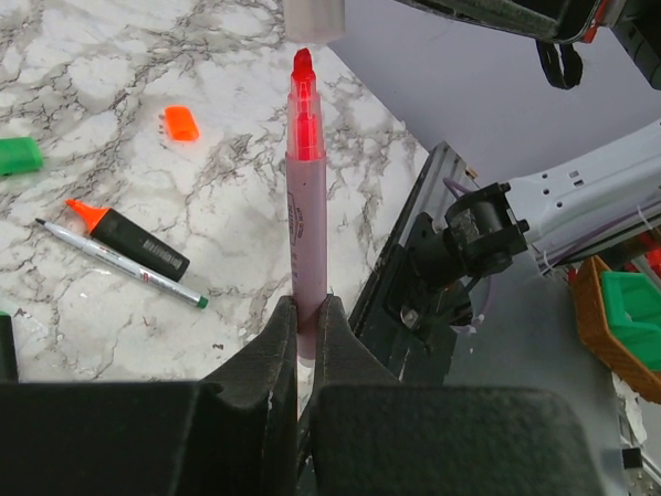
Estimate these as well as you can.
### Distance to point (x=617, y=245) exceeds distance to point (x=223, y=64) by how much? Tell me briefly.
About 398 millimeters further away.

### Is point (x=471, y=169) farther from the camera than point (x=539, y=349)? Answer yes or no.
yes

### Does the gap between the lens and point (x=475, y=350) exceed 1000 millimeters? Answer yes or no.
no

